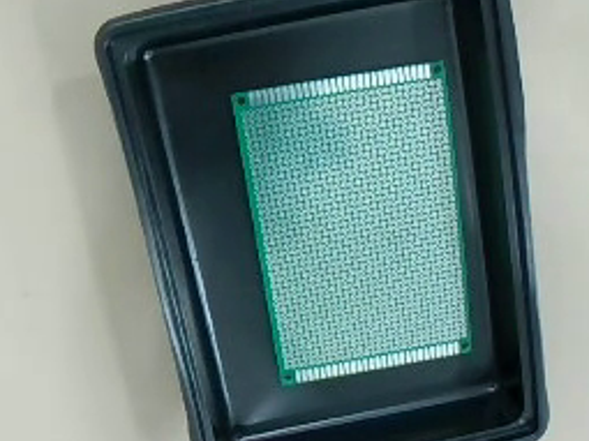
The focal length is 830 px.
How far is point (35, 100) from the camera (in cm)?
29.8
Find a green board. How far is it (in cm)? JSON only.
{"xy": [345, 155], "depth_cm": 30.4}
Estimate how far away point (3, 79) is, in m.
0.295
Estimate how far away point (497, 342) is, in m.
0.323
